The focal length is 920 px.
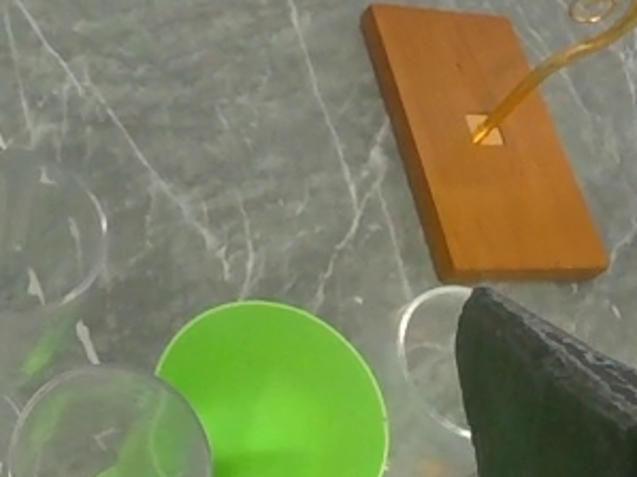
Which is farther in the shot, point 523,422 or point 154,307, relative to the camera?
point 154,307

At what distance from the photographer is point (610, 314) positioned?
24.63 inches

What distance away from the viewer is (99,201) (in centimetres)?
51.2

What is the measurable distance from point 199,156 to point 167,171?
0.024m

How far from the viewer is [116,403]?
9.85 inches

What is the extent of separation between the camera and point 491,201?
1.987 feet

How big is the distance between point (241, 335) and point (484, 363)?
20.4 centimetres

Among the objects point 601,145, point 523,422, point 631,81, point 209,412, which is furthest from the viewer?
point 631,81

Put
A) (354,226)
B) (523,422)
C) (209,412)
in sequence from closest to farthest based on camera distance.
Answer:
1. (523,422)
2. (209,412)
3. (354,226)

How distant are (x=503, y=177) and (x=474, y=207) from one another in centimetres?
3.9

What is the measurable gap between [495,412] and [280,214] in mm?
432

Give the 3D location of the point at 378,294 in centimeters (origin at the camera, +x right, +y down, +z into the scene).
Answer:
(3.4, 3.3, 55.8)

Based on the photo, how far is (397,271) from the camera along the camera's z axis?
1.877 ft

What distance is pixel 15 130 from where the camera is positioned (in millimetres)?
514

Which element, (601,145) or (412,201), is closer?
(412,201)

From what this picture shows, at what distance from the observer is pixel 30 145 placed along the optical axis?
51.6 centimetres

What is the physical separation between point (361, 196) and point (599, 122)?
0.236m

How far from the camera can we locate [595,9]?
0.790 meters

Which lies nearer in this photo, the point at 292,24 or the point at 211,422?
the point at 211,422

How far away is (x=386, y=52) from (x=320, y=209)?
0.136 meters

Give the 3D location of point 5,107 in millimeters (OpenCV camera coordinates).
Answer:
(-183, -76, 518)

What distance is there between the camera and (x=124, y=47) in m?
0.573

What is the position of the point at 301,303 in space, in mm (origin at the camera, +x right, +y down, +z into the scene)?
(-11, 37, 535)
